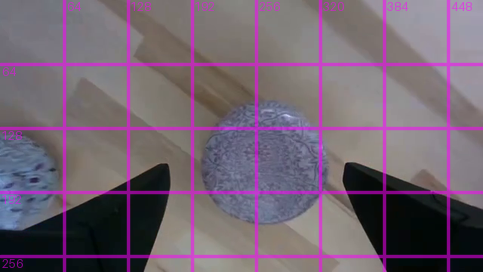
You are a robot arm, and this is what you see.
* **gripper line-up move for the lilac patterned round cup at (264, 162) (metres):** 0.000 to the right, 0.006 up
